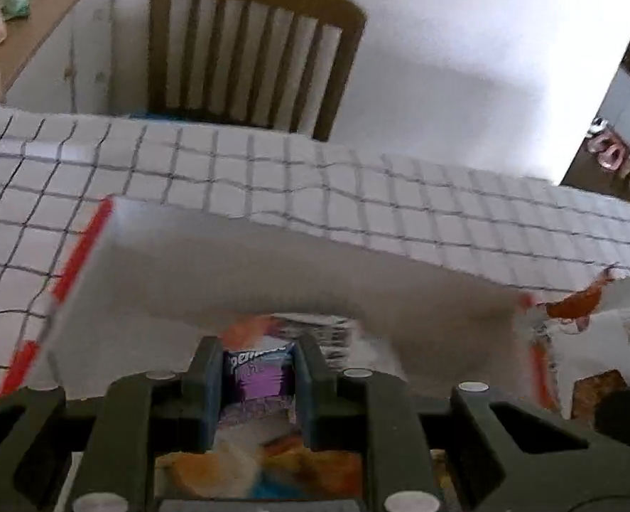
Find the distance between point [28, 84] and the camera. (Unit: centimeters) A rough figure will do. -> 56 cm
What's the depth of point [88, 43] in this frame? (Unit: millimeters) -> 827 mm
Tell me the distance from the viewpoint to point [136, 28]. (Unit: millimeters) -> 1026 mm
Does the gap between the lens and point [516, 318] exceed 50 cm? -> no
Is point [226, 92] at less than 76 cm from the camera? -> no
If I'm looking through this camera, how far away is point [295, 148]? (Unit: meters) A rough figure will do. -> 0.55 m
